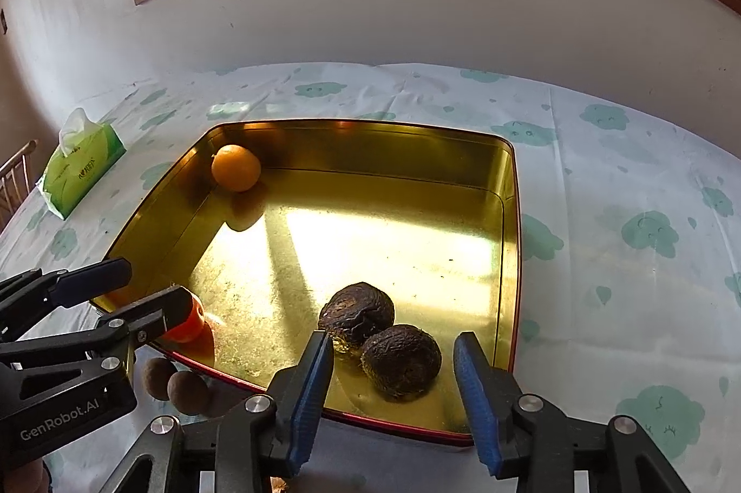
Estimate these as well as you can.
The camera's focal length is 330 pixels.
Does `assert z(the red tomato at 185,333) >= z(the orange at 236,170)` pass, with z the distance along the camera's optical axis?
no
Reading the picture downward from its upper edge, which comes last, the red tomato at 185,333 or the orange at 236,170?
the red tomato
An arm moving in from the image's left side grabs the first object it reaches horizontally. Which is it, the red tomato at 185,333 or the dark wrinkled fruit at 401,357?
the red tomato
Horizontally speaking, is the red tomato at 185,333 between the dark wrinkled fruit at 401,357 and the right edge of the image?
no
